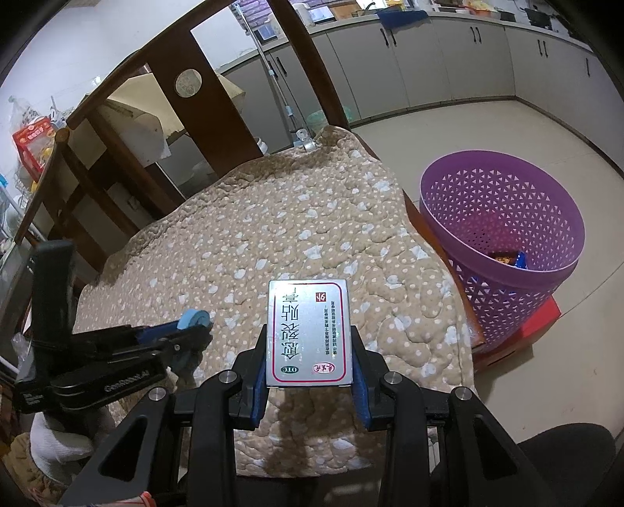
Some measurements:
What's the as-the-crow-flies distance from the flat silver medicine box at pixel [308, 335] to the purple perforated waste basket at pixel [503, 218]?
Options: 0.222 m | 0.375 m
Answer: 0.375 m
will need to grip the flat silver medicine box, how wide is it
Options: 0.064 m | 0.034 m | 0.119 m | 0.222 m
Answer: 0.034 m
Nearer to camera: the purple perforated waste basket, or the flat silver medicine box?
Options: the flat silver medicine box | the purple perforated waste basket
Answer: the flat silver medicine box
